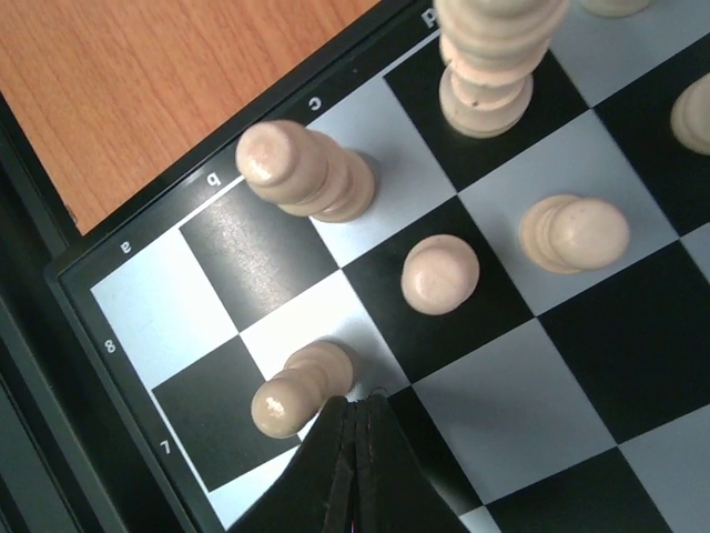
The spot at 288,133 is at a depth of 62 mm.
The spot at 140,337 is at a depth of 117 mm.
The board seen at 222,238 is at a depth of 110 mm.
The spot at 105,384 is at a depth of 122 mm.
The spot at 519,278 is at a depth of 94 mm.
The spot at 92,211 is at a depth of 138 mm.
